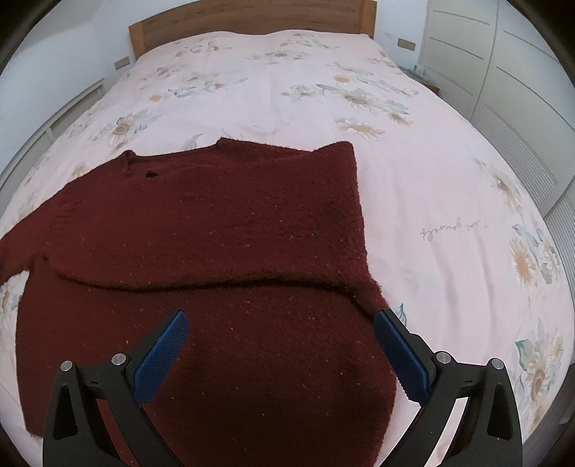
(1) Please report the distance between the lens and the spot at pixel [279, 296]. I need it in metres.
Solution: Around 0.168 metres.
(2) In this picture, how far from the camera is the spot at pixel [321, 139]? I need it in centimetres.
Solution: 29.2 centimetres, roughly.
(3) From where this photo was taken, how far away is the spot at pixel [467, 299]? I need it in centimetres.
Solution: Around 16.5 centimetres.
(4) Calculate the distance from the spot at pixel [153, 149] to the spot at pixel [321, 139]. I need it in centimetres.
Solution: About 27.0 centimetres.
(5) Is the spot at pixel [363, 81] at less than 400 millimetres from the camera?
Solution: No.
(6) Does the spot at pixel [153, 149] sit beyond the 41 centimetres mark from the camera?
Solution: No.
